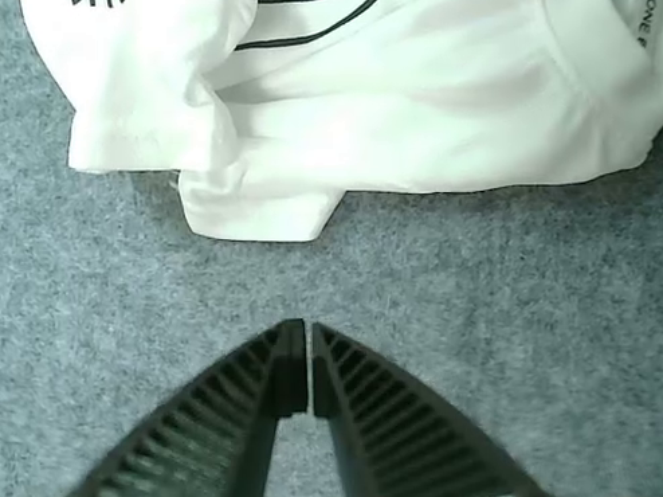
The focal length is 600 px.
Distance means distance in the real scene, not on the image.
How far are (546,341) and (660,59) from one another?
0.325ft

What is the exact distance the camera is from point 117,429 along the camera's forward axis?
271 millimetres

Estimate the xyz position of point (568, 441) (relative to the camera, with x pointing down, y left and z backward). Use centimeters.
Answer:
(6.8, -8.4, -21.7)

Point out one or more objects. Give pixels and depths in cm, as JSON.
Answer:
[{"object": "white shirt", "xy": [424, 71], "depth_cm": 19.8}]

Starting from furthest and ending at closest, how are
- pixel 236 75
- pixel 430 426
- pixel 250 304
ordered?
pixel 250 304 → pixel 236 75 → pixel 430 426

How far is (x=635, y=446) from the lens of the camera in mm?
210

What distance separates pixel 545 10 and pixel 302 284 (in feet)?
0.417

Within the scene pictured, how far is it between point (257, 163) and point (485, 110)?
0.264 feet

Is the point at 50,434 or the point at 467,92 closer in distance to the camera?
the point at 467,92

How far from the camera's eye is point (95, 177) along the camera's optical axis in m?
0.252

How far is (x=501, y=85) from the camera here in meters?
0.189

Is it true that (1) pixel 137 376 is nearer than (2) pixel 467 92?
No

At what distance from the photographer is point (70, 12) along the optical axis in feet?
0.749

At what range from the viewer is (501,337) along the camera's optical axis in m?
0.219

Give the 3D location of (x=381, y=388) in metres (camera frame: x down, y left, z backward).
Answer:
(0.025, -0.009, -0.110)

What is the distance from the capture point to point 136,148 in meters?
0.203

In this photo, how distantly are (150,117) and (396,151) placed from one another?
8.2 centimetres

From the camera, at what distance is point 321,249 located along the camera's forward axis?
0.231m
